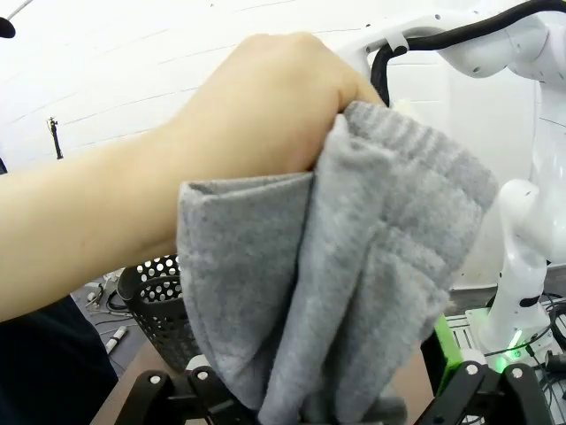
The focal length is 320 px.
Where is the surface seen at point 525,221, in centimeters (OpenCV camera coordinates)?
(45.7, 0.9, 48.0)

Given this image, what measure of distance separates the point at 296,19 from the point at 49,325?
1.681 m

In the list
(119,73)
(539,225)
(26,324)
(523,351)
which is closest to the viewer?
(26,324)

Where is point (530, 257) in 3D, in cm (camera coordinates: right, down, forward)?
(49.2, 8.0, 49.9)

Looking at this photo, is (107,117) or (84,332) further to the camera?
(107,117)

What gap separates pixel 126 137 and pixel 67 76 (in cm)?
71.5

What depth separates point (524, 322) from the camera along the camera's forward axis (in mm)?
543

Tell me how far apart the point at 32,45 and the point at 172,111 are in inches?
57.55

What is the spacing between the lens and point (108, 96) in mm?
1749

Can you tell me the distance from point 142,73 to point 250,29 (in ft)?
2.297

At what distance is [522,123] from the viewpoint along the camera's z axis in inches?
55.09

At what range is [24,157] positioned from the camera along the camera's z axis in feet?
6.716

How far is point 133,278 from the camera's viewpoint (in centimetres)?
53.1

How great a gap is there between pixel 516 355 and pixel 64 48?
278.8 cm

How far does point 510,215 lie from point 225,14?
1.664m

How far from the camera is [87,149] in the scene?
190.4cm

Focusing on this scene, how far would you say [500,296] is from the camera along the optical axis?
0.577 metres

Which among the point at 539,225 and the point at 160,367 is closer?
the point at 539,225

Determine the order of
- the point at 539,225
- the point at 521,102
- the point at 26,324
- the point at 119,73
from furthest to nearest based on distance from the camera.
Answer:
the point at 119,73 → the point at 521,102 → the point at 539,225 → the point at 26,324

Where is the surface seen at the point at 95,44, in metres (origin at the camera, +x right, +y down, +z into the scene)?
(-1.229, -1.130, 1.631)

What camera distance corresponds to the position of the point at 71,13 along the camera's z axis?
1.542 metres

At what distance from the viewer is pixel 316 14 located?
4.747 ft

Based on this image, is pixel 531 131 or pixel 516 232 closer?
pixel 516 232
